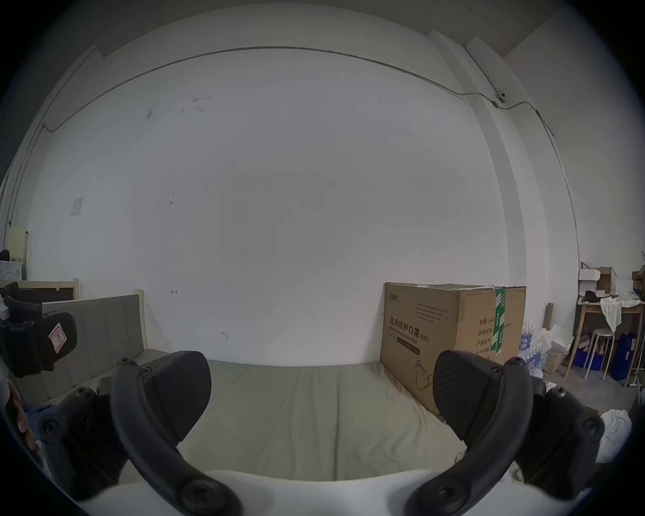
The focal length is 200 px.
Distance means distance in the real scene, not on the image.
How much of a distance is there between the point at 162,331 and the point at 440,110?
2.760 metres

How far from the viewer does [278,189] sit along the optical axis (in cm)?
109.2

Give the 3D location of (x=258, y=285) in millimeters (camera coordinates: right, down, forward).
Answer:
(-346, 150, 1039)

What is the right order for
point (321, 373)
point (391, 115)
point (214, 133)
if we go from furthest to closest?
point (391, 115)
point (214, 133)
point (321, 373)

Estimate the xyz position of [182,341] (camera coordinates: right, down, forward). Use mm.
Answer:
(-839, 501, 939)

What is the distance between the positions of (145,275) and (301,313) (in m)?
1.033

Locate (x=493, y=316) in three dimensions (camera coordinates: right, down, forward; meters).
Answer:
(0.666, 0.226, 0.569)

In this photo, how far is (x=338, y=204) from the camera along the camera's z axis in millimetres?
1134

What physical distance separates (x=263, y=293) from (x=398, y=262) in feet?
2.654

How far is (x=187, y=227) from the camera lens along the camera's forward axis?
99.8 cm

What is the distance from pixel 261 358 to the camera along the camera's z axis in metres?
1.005

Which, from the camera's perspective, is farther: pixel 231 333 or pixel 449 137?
pixel 449 137

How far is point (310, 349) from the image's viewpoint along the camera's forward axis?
105.1cm

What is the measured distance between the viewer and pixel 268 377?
857 millimetres

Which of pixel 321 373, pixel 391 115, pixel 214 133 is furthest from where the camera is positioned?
pixel 391 115

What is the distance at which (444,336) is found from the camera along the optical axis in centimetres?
60.1

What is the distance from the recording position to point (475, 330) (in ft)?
1.811

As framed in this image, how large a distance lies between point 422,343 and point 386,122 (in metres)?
1.459

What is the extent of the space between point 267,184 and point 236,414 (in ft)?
3.727

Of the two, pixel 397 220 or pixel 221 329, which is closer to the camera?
pixel 221 329

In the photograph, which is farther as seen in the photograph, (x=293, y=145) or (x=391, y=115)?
(x=391, y=115)

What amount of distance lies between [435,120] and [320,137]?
1.064m

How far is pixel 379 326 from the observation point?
1.122 meters
